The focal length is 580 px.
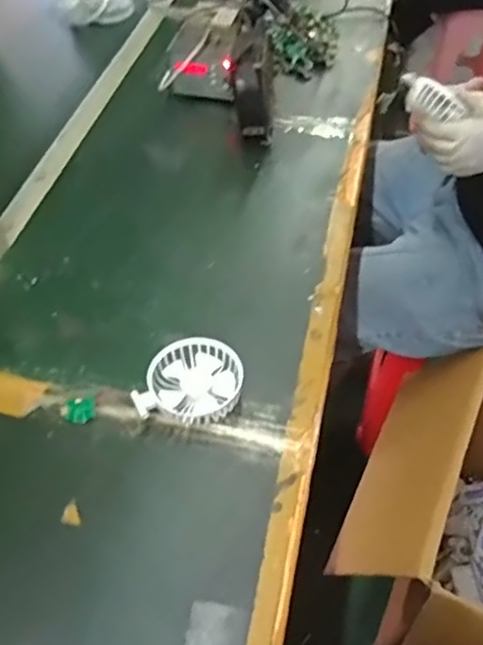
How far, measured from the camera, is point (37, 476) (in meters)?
0.54

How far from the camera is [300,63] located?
947mm

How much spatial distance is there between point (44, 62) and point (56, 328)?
2.857 feet

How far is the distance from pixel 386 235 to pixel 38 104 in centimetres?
79.1

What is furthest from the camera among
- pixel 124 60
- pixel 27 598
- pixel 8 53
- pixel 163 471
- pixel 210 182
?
pixel 8 53

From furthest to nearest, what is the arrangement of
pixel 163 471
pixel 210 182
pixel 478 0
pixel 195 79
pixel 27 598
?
pixel 478 0
pixel 195 79
pixel 210 182
pixel 163 471
pixel 27 598

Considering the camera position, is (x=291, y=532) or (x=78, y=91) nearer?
(x=291, y=532)

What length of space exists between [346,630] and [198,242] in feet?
2.65

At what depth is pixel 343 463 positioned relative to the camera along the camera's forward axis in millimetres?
1216

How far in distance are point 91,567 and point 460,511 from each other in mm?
846

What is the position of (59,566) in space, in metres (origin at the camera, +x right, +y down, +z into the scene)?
(-0.154, 0.207, 0.489)

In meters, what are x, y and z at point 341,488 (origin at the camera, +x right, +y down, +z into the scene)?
(0.210, 0.351, 1.194)

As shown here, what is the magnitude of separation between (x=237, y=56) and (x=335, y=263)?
1.039 feet

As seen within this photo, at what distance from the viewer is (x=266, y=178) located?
807 millimetres

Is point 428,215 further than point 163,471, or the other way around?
point 428,215

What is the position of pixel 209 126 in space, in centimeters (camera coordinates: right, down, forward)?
(-4.5, -28.7, 86.8)

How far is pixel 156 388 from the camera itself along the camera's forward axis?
21.98 inches

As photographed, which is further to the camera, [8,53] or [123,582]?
[8,53]

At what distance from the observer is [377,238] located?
3.357ft

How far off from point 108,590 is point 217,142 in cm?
60.9

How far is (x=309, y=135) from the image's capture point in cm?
84.1

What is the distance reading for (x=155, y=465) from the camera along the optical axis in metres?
0.54

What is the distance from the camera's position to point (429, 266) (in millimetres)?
821
